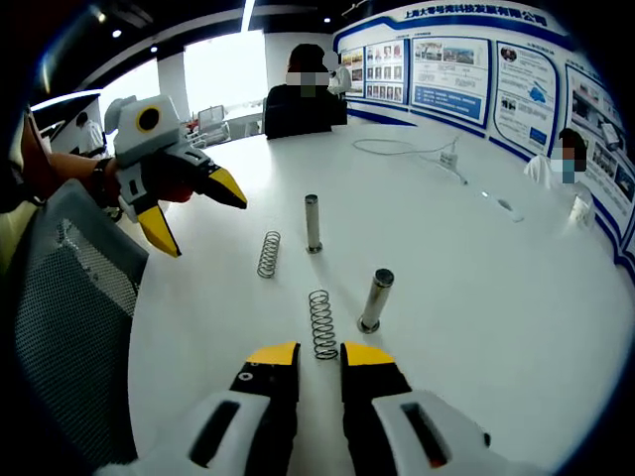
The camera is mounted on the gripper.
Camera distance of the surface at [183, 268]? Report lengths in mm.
The surface at [183, 268] sits about 193 mm away.

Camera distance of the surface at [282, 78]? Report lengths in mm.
The surface at [282, 78] sits about 3289 mm away.

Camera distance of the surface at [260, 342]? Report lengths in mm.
The surface at [260, 342] sits about 136 mm away.

